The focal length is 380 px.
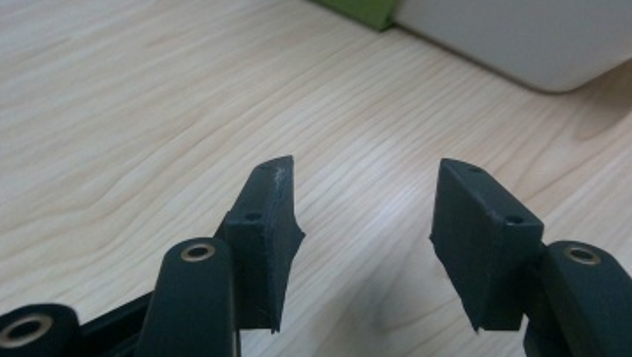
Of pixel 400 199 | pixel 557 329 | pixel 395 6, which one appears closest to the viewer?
pixel 557 329

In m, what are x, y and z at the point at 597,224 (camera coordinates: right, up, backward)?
(0.100, -0.016, -0.131)

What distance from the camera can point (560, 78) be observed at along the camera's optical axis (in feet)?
0.55

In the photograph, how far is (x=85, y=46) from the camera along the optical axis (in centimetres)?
25.8

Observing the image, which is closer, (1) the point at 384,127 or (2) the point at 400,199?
(2) the point at 400,199

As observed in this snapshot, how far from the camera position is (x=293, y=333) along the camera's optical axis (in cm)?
12.1

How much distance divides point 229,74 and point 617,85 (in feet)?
0.64

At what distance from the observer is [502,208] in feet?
0.25

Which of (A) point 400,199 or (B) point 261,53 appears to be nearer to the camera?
(A) point 400,199

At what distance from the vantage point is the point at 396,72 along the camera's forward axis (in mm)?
200

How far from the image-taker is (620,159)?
5.81 inches

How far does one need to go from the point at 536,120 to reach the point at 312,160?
0.333 feet

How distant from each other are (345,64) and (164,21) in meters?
0.14

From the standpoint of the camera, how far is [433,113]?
0.18 metres

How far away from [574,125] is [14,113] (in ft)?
0.93

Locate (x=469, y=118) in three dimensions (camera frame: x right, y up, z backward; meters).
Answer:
(0.070, 0.027, -0.172)

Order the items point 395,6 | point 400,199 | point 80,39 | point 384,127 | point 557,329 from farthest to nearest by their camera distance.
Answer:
point 80,39
point 395,6
point 384,127
point 400,199
point 557,329

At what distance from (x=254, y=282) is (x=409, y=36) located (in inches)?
7.49

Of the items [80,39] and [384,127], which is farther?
[80,39]

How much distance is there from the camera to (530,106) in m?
0.17

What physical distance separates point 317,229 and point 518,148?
0.09m

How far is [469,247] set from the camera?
0.08m

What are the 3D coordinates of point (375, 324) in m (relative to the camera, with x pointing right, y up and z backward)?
(0.019, -0.046, -0.119)
